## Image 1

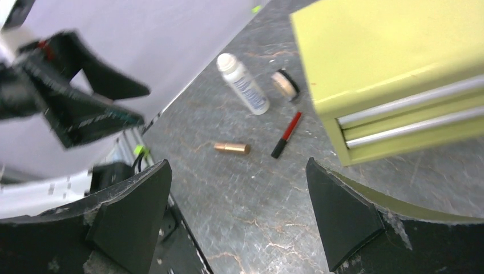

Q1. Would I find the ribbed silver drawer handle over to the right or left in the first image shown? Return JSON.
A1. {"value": "right"}

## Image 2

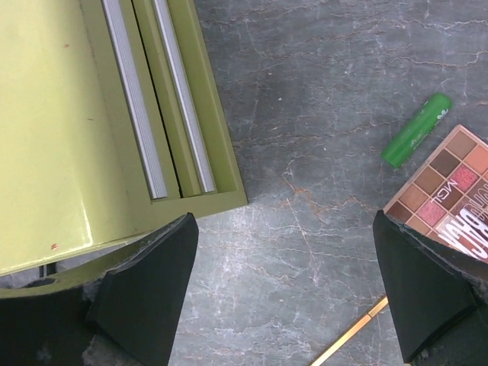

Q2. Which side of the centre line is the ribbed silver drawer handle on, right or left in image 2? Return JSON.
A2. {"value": "left"}

